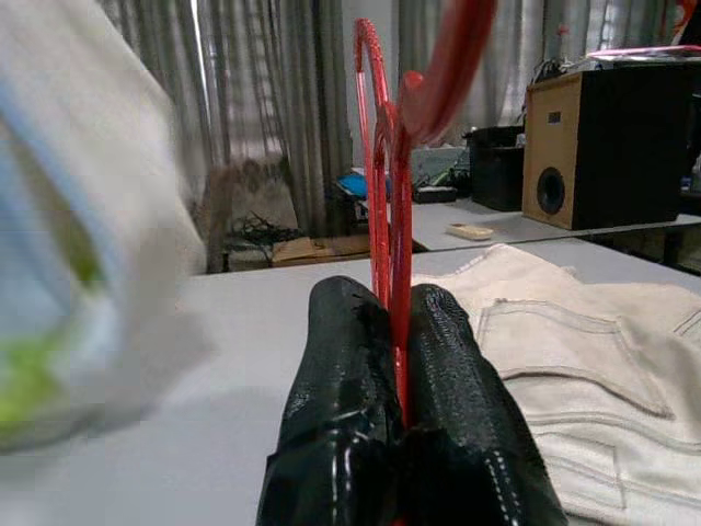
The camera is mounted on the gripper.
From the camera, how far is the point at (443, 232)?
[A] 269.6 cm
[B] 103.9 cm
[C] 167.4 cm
[B] 103.9 cm
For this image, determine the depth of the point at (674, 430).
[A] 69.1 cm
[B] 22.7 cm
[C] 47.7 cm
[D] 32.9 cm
[D] 32.9 cm
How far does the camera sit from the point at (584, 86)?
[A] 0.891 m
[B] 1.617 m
[A] 0.891 m
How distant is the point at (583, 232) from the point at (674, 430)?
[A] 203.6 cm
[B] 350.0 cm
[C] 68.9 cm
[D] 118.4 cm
[C] 68.9 cm
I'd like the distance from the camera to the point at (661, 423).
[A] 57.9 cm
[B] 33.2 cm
[B] 33.2 cm
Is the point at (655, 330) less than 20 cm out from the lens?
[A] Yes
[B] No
[B] No
